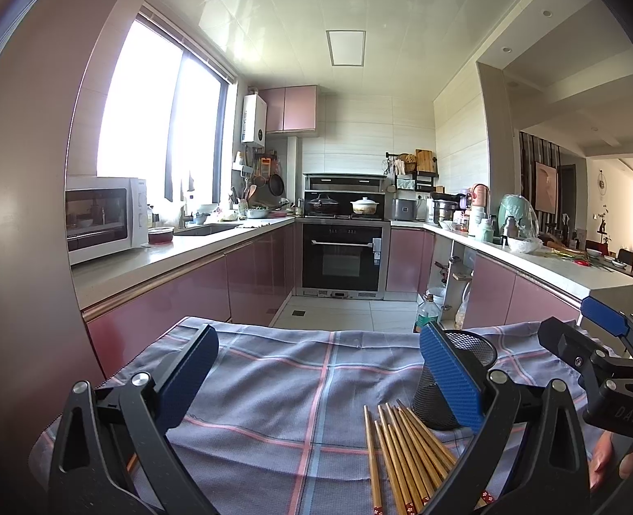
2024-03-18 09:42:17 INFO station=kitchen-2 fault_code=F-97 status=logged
[request] Estimate how far the spot at pixel (364, 249) lies from the holder @ (432, 401) in the physical scene.
[reply] 2.15 m.
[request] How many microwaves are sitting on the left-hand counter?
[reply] Just one
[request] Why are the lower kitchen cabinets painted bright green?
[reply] The lower cabinets aren't green; they're a glossy pinkish-purple.
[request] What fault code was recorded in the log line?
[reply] F-97
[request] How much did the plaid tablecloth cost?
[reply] I can't tell the tablecloth's price from a photo.
[request] What depth does the camera see the holder @ (432, 401) at?
[reply] 0.23 m.
[request] Between the white microwave @ (107, 218) and the cloth-covered counter @ (275, 382), what's closest to the camera?
[reply] The cloth-covered counter.
[request] Is the chopsticks @ (406, 455) located more distant from the camera compared to the black oven @ (343, 255)? (yes/no)
[reply] No.
